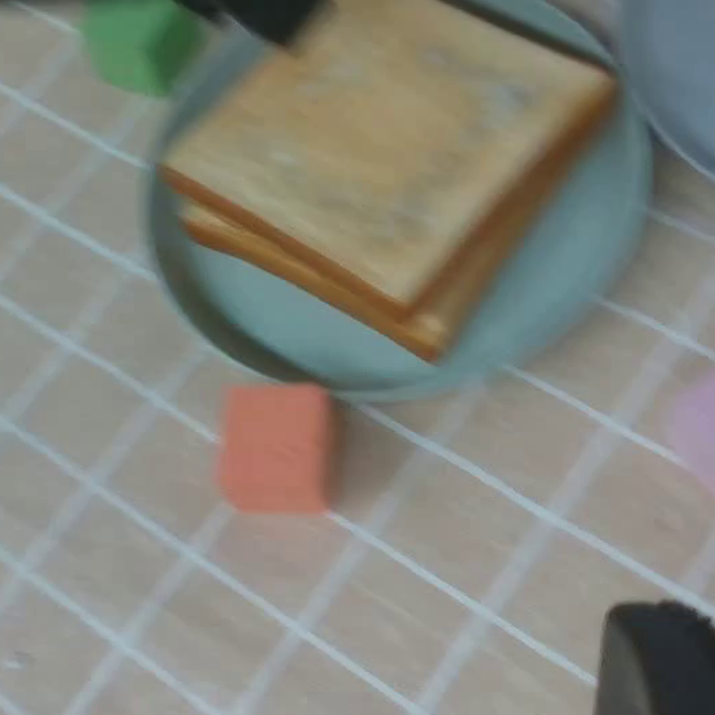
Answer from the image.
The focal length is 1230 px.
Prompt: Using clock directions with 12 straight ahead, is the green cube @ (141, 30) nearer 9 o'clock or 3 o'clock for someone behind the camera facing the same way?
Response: 9 o'clock

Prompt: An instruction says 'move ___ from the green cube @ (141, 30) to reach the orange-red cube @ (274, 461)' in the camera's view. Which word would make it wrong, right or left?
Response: left

